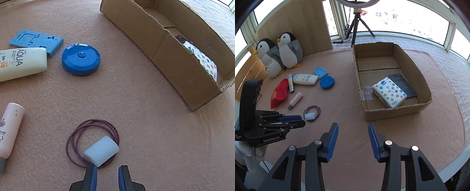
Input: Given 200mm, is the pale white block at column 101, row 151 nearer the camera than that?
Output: yes
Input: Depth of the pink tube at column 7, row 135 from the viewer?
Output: 121mm
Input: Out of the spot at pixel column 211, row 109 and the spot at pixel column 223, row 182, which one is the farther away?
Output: the spot at pixel column 211, row 109
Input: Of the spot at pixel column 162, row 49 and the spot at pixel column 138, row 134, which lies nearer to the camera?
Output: the spot at pixel column 138, row 134
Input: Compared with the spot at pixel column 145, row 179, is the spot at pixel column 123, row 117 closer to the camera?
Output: no
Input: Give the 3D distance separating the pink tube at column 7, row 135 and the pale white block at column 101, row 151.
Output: 92mm
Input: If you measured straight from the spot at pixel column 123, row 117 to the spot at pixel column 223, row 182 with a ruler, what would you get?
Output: 184mm
